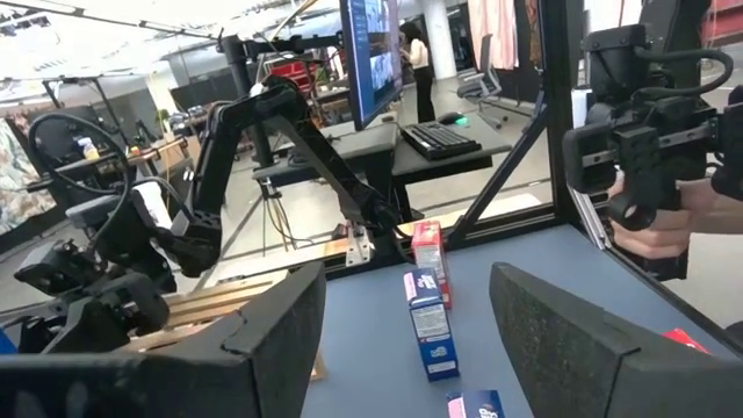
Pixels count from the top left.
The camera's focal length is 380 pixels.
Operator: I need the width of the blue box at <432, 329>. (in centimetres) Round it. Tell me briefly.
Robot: The blue box at <432, 329>: about 4 cm.
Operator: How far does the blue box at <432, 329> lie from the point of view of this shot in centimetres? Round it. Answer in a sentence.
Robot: I'd say 44 cm.
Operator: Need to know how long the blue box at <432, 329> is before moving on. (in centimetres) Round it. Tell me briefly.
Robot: 14 cm or so.
